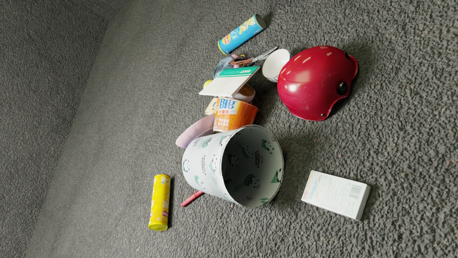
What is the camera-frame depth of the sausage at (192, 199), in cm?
119.6
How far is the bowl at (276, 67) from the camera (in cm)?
111.7
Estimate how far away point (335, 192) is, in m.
0.794
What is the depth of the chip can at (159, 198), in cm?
129.0
